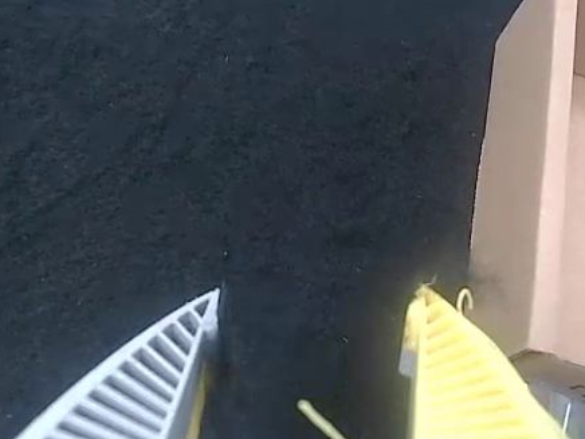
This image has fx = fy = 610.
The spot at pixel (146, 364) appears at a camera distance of 11 centimetres.
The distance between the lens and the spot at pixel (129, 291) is 20 centimetres.
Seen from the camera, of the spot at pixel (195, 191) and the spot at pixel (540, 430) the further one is the spot at pixel (195, 191).
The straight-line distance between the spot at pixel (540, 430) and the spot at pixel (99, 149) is 18 centimetres.
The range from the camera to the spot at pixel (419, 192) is 23 centimetres.
